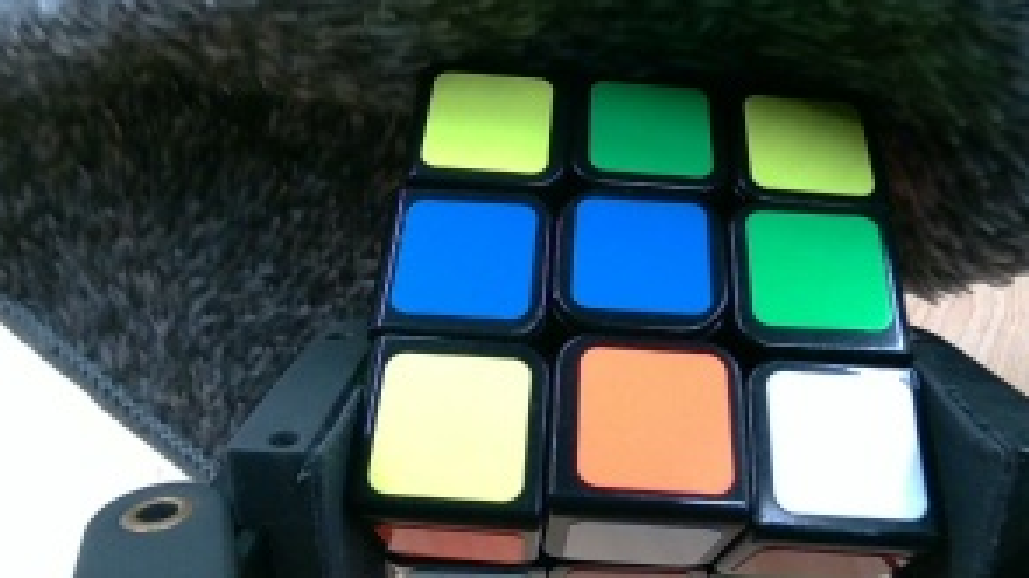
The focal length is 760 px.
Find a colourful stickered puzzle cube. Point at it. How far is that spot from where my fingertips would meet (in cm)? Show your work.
Where the fingertips would meet: pixel (611, 400), depth ≈ 11.2 cm
Colourful stickered puzzle cube: pixel (642, 450), depth ≈ 8.0 cm
Forward = object depth − fingertip depth = 8.0 − 11.2 = -3.2 cm
Right of the fingertips ≈ 0.0 cm
Down from the fingertips ≈ 0.3 cm
Distance = √(forward² + right² + down²) = √((-3.2)² + 0.0² + 0.3²) = 3.2 cm
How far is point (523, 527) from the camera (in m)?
0.078
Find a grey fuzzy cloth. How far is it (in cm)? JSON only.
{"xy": [159, 99], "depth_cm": 12.7}
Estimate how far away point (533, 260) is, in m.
0.090
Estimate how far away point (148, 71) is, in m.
0.121
